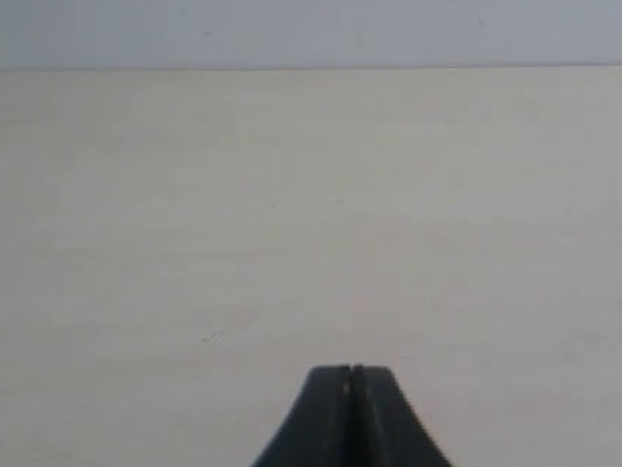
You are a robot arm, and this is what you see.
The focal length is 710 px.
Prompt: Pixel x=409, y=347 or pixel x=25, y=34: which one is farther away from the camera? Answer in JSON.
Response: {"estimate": "pixel x=25, y=34"}

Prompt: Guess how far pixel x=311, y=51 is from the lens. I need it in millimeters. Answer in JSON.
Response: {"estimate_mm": 656}

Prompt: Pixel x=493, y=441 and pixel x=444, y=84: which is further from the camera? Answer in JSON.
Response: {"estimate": "pixel x=444, y=84"}

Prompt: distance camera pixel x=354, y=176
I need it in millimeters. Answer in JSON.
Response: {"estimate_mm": 508}

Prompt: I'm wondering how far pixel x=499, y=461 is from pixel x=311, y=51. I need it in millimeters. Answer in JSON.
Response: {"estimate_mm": 443}

